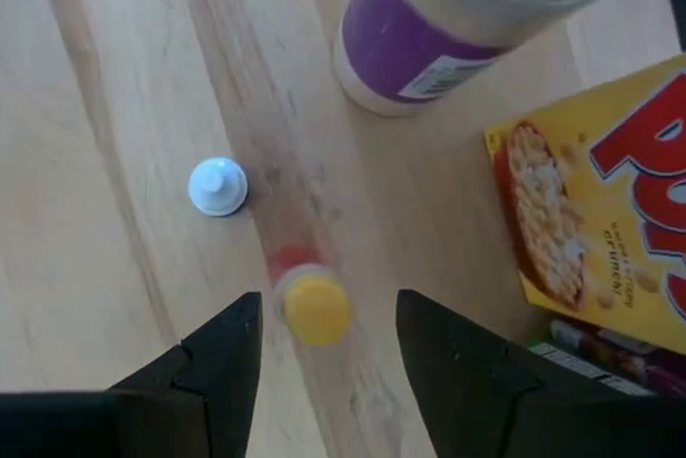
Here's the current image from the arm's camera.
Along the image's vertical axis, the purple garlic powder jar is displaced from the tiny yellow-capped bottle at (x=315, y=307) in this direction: up.
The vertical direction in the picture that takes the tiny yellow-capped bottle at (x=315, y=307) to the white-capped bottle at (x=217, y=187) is up.
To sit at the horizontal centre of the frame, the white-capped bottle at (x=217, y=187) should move right.
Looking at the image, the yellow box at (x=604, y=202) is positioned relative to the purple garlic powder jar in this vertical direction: down.
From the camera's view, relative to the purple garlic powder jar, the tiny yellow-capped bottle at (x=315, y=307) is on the left.
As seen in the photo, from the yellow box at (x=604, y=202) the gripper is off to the left.
